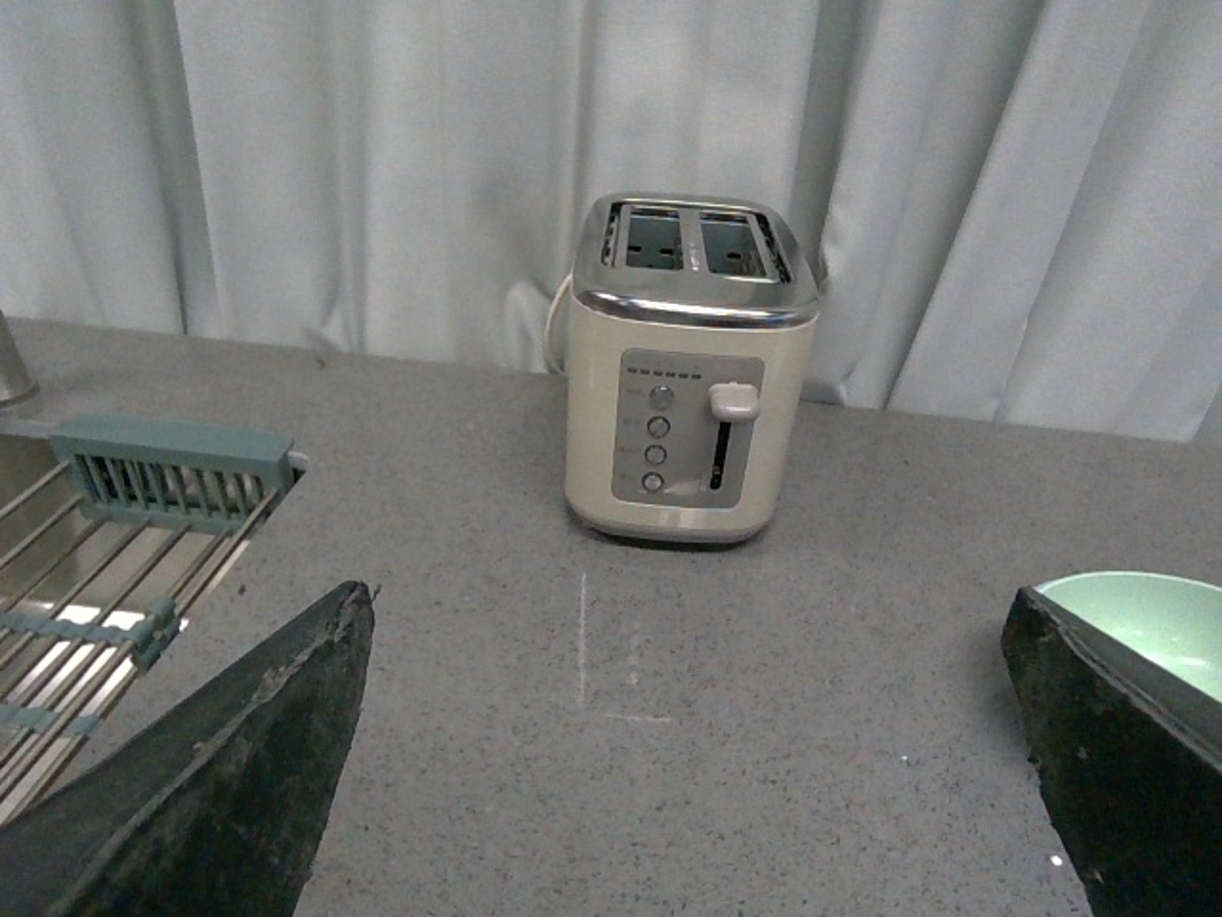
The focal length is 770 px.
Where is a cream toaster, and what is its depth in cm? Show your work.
Pixel: (694, 297)
Edges: (566, 359), (800, 378)
Size in the image = √((800 − 566)² + (378 − 359)²) = 235 px
Actual size ≈ 14.2 cm
Depth = focal length × actual size ÷ size in the image = 770 × 14.2 ÷ 235 = 46.5 cm
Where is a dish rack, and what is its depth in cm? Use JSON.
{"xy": [142, 511], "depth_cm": 63.1}
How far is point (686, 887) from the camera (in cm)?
33.6
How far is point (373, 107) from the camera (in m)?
0.64
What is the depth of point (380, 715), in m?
0.40
